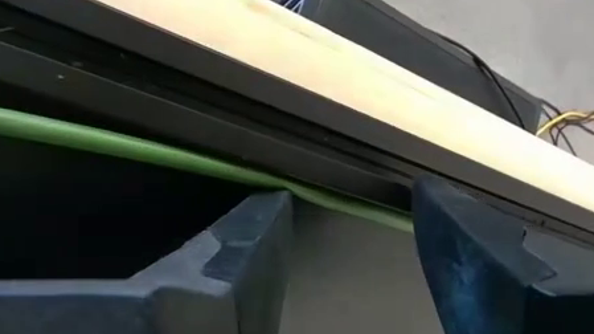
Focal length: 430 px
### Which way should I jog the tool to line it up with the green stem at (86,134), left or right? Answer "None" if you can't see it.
Left

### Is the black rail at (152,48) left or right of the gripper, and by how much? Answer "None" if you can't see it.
Left 4 centimeters

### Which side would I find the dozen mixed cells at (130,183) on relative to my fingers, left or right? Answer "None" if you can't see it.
None

